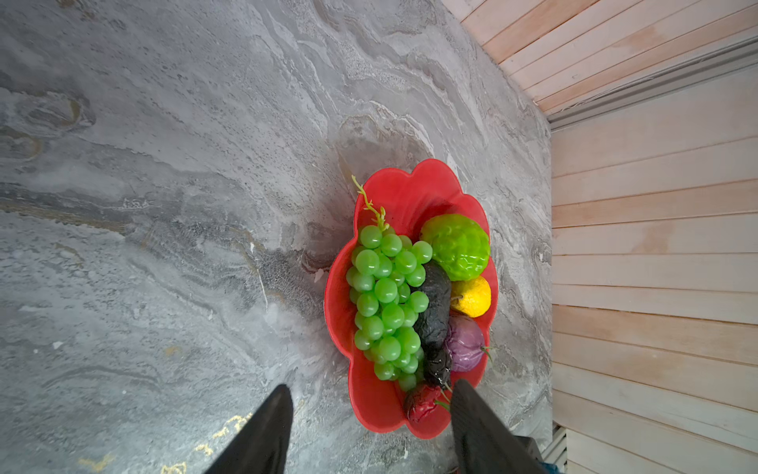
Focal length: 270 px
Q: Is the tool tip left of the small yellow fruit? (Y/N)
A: Y
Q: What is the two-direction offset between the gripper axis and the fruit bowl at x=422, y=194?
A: Jog 61 mm right and 1 mm up.
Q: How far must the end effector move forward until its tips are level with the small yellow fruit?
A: 181 mm.
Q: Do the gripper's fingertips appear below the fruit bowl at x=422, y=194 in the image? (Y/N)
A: Y.
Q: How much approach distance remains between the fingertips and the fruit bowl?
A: Roughly 226 mm.
